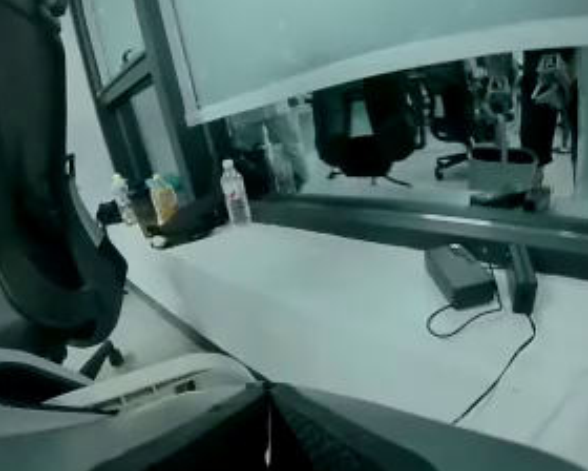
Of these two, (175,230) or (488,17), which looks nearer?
(488,17)

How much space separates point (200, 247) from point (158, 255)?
0.18 metres

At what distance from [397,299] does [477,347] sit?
165mm

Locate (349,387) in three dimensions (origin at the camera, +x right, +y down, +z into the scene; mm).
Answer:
(107, 286, 564)

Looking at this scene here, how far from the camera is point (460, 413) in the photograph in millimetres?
405

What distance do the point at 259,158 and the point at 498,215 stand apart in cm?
81.5

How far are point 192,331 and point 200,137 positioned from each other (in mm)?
740

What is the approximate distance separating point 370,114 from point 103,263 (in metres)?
1.17

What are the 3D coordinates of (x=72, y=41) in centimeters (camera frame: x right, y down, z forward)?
(-130.6, -116.8, 145.0)

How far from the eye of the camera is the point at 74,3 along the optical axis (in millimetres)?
1368

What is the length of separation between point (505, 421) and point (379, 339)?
21.5 cm

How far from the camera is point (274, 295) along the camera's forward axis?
0.64 metres

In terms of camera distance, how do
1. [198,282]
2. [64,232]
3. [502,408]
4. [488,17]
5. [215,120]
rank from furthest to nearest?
[215,120]
[198,282]
[64,232]
[488,17]
[502,408]

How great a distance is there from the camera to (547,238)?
531 millimetres

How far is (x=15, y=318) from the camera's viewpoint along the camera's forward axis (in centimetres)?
44.5

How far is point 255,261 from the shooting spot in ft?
2.62

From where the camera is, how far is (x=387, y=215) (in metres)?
0.78

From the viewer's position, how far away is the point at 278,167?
113.6 cm

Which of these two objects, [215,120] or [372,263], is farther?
[215,120]

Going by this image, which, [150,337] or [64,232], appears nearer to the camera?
[64,232]

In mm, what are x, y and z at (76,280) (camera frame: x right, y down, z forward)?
(-429, 92, 544)

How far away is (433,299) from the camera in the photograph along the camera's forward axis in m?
0.52

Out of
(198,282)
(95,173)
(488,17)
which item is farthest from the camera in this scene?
(95,173)
